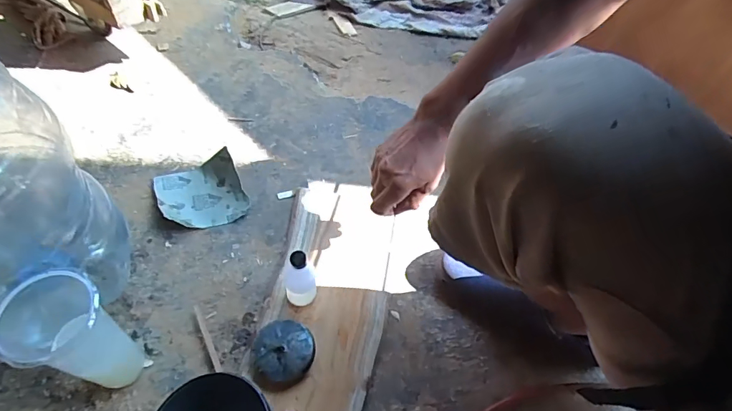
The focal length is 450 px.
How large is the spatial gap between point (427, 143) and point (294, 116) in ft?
1.263

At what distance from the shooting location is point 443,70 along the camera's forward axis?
41.68 inches

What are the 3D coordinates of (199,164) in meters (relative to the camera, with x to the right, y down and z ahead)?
(-0.288, -0.071, 0.777)

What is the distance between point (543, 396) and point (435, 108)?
390 millimetres

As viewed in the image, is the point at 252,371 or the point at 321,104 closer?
the point at 252,371

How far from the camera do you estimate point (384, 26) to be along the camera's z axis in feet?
3.938

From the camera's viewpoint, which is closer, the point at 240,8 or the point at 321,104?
the point at 321,104

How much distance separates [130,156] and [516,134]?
0.720 meters

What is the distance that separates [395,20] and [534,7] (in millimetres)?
820

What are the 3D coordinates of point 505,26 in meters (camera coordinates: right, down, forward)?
(0.147, -0.190, 0.475)

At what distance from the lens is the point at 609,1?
44.5 cm

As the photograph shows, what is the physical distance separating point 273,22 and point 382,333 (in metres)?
0.810

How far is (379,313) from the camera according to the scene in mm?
632

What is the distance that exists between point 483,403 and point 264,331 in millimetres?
295

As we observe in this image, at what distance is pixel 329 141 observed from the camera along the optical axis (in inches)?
32.04

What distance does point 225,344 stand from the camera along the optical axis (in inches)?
23.52

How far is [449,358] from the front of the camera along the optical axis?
0.606 meters

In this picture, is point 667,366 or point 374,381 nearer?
point 667,366

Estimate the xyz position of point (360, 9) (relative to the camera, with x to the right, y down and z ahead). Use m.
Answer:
(-0.015, -0.531, 1.216)

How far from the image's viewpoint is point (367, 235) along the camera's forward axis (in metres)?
0.687

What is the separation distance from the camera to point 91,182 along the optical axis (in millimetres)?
580

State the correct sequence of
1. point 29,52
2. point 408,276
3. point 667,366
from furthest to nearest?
point 29,52 → point 408,276 → point 667,366

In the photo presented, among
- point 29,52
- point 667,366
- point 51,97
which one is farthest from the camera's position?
point 29,52
